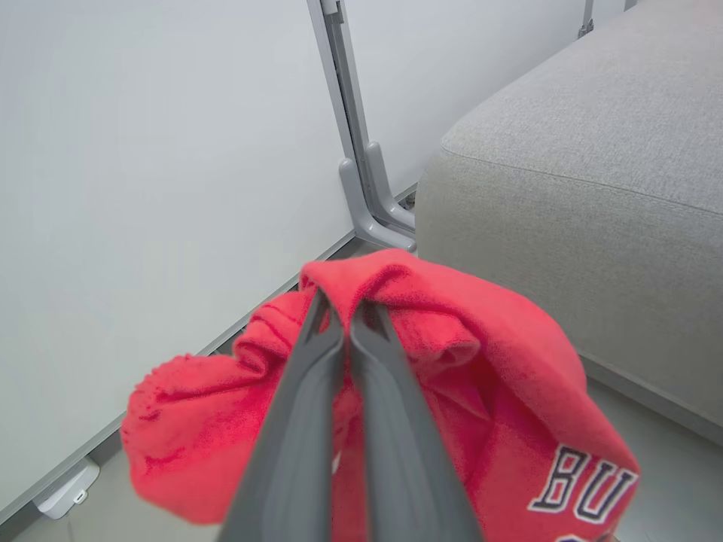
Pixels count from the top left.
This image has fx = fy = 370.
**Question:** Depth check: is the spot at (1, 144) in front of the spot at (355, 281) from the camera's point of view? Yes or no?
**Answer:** No.

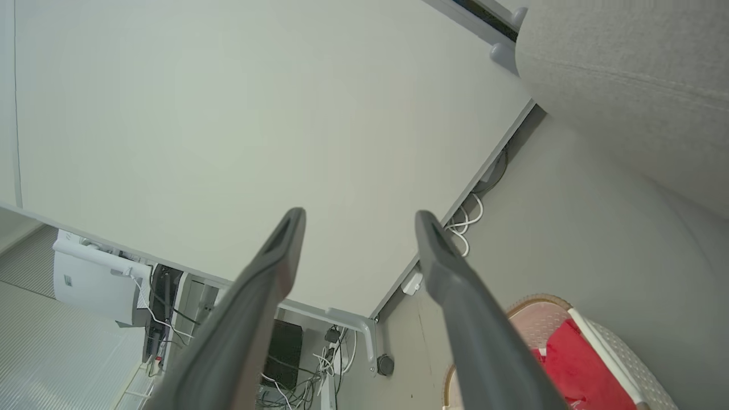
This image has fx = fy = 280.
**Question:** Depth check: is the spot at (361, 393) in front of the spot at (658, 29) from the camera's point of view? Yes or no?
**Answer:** No.

